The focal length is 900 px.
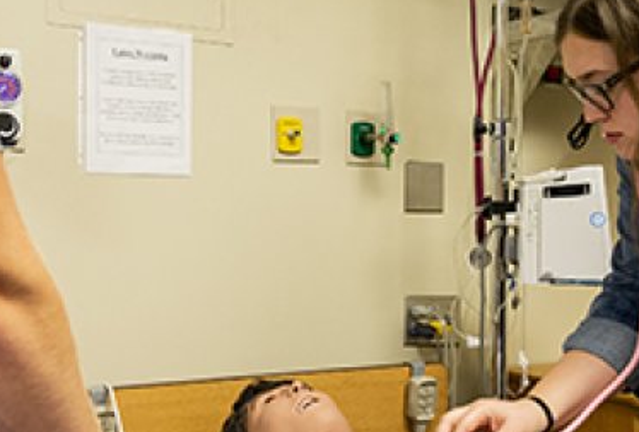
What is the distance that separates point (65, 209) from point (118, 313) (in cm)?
28

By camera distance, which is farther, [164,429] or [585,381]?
[164,429]

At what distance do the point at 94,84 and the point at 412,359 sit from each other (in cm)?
118

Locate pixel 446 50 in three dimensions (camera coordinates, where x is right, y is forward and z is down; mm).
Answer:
(366, 2636, -478)

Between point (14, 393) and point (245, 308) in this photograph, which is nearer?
point (14, 393)

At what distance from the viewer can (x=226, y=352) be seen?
2.31m

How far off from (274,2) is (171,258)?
0.72 m

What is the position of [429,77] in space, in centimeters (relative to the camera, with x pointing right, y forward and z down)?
(31, 261, -40)

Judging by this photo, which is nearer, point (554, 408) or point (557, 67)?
point (554, 408)

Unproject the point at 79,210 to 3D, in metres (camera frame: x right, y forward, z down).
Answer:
(-0.57, 2.11, -0.01)

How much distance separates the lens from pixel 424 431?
2.43 m

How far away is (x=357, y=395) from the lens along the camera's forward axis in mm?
2333

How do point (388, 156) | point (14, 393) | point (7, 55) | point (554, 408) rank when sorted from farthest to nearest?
point (388, 156) > point (7, 55) > point (554, 408) > point (14, 393)

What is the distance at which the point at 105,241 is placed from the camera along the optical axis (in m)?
2.14

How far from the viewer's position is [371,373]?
7.74ft

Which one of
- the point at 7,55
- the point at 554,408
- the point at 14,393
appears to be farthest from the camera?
the point at 7,55

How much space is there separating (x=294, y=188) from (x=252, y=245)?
195 mm

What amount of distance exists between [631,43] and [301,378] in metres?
1.23

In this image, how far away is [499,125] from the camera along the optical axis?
7.43 ft

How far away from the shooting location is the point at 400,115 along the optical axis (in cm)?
256

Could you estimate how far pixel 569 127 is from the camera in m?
2.84

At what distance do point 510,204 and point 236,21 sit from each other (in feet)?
2.73

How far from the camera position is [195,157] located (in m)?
2.25
